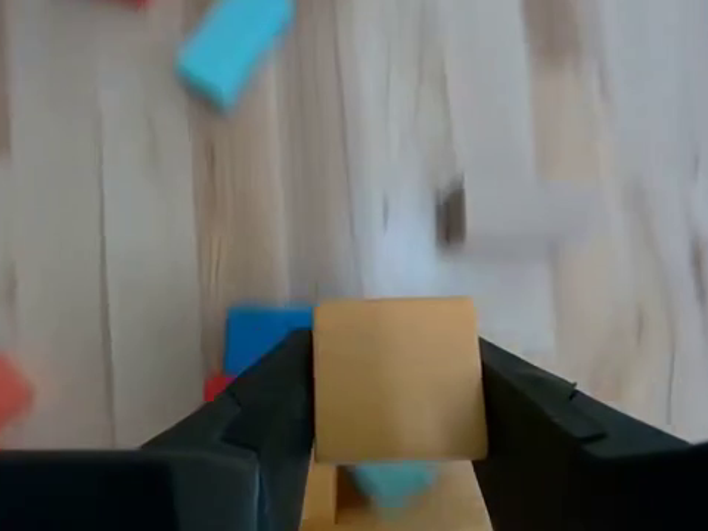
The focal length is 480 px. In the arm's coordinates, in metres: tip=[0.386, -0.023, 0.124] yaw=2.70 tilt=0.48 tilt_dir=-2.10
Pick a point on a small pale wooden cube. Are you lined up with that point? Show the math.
Small pale wooden cube: pixel (396, 345)
Going straight down, the gripper lands at: (385, 349)
Gap right in the image ≈ -0.001 m
Gap up in the image ≈ 0.002 m
Image right, in the arm's axes = (cos(yaw), sin(yaw)) = (cos(2.70), sin(2.70)) = (-0.904, 0.427)
Image up, in the arm's axes = (-sin(yaw), cos(yaw)) = (-0.427, -0.904)
Move = gap right · image right + gap up · image up = -0.001 · (-0.904, 0.427) + 0.002 · (-0.427, -0.904) = (0.000, -0.002) m
New position = tip + move = (0.386, -0.023) + (0.000, -0.002) = (0.386, -0.025) m
Length of the move = √(0.000² + (-0.002)²) = 0.002 m
Lined up (within 0.02 m)? 0.002 < 0.02, so yes
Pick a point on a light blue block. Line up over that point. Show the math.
Light blue block: pixel (232, 42)
Going straight down, the gripper lands at: (385, 349)
Gap right in the image ≈ -0.056 m
Gap up in the image ≈ 0.138 m
Image right, in the arm's axes = (cos(yaw), sin(yaw)) = (cos(2.70), sin(2.70)) = (-0.904, 0.427)
Image up, in the arm's axes = (-sin(yaw), cos(yaw)) = (-0.427, -0.904)
Move = gap right · image right + gap up · image up = -0.056 · (-0.904, 0.427) + 0.138 · (-0.427, -0.904) = (-0.008, -0.149) m
New position = tip + move = (0.386, -0.023) + (-0.008, -0.149) = (0.378, -0.172) m
Length of the move = √((-0.008)² + (-0.149)²) = 0.149 m
Already lined up (within 0.02 m)? 0.149 ≥ 0.02, so no
